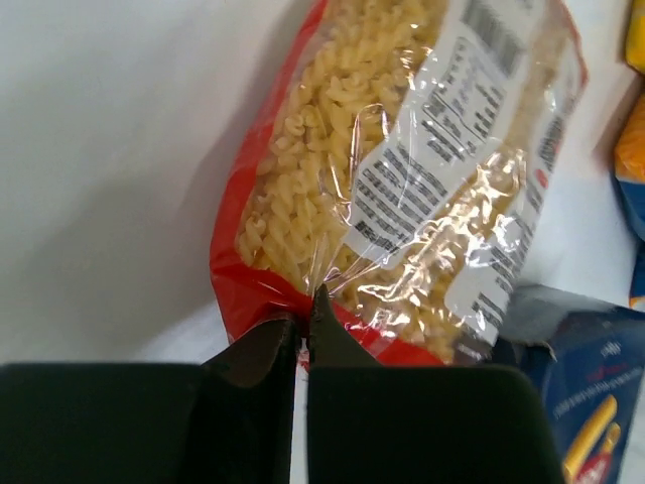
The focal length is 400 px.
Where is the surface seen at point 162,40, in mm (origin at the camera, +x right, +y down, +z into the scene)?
(-51, -66, 126)

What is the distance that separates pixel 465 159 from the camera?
6.20 inches

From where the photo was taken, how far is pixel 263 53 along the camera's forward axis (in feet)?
0.477

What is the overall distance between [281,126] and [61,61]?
65mm

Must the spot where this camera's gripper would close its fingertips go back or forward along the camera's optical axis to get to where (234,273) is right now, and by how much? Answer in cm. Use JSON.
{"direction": "back", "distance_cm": 2.7}

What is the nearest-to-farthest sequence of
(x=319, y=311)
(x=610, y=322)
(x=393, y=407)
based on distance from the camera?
(x=393, y=407) < (x=319, y=311) < (x=610, y=322)

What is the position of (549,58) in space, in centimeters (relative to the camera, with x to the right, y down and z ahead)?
(10.5, -8.6, 18.1)

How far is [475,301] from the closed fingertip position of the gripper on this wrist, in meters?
0.074

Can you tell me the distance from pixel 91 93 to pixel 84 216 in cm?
3.7

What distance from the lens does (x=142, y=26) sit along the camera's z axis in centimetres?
12.1

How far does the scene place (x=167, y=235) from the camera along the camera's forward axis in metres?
0.138

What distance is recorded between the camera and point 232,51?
0.139m

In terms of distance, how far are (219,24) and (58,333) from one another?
11.5cm

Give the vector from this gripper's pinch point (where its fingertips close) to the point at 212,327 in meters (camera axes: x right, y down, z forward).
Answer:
(-0.037, 0.015, 0.005)

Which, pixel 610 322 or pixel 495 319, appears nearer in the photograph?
pixel 495 319

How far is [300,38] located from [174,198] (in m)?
0.073

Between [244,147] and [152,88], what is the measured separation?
0.034m

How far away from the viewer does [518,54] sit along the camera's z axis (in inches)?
6.69

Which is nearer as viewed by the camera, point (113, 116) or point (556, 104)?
point (113, 116)

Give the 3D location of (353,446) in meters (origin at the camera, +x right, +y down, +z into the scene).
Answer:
(0.002, 0.015, 0.030)

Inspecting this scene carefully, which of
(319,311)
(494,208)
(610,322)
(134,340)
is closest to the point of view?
(319,311)

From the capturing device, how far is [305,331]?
0.321 feet

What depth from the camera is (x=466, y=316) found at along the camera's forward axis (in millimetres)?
166

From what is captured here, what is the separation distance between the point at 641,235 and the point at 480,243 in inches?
12.88

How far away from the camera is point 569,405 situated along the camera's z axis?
0.662ft

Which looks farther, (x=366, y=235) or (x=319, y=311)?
(x=366, y=235)

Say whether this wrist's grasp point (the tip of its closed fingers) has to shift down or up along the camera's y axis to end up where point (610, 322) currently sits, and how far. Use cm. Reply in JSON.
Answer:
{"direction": "down", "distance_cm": 2.7}
